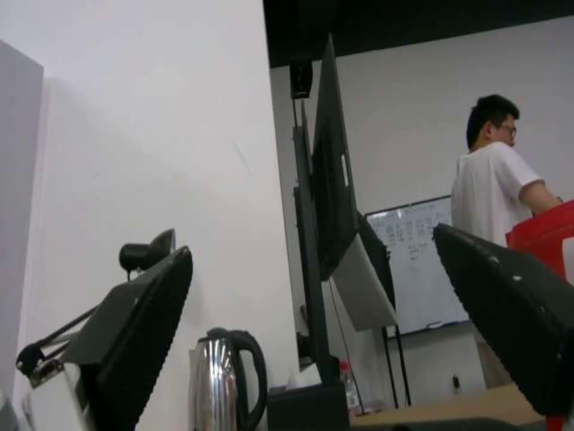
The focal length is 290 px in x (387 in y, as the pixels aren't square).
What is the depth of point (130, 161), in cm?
107.7
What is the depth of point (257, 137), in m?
1.070
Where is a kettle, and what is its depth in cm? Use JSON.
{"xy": [218, 384], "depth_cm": 79.6}
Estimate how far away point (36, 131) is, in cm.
109.2
